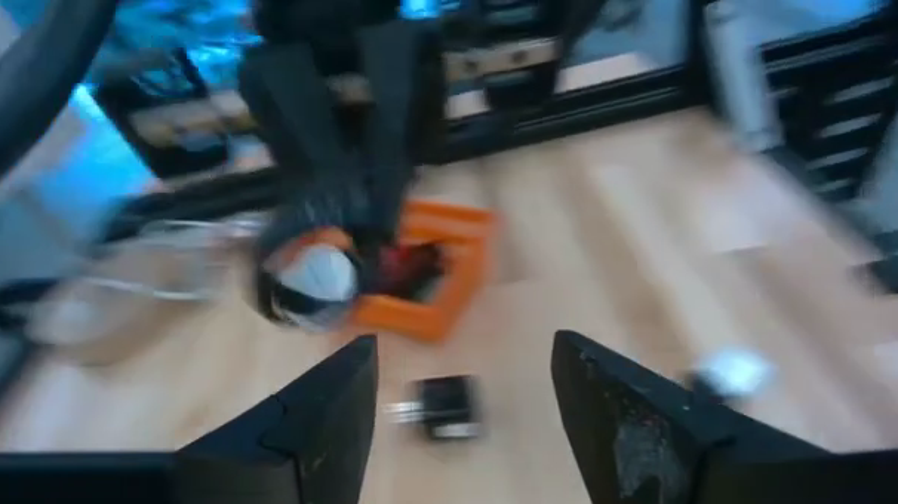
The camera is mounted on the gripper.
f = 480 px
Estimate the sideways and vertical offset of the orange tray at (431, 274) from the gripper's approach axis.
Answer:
7 millimetres left, 86 millimetres down.
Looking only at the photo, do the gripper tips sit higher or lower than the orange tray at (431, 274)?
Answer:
Lower.
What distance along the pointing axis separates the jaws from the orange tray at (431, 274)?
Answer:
Around 284 millimetres.
